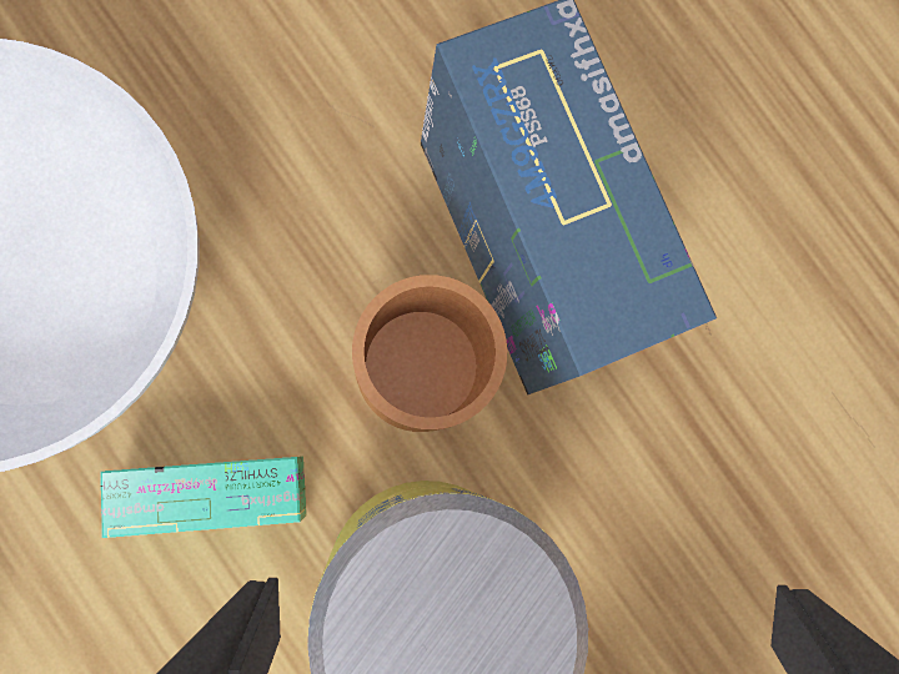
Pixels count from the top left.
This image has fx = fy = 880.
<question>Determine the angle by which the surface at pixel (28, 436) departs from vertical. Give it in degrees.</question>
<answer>26 degrees</answer>
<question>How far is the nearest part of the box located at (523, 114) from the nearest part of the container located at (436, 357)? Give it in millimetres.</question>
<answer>9 mm</answer>
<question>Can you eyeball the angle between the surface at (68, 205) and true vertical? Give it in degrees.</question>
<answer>90 degrees</answer>
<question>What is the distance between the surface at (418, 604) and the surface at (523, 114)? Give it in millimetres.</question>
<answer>146 mm</answer>
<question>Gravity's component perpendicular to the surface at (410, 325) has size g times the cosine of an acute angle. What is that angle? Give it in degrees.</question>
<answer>0 degrees</answer>
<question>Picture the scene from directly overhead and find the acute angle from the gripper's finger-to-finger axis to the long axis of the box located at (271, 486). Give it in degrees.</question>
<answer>5 degrees</answer>
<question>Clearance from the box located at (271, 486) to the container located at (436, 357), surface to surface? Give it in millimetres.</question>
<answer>31 mm</answer>
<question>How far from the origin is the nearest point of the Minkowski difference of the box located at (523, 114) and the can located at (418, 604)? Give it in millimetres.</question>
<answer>44 mm</answer>
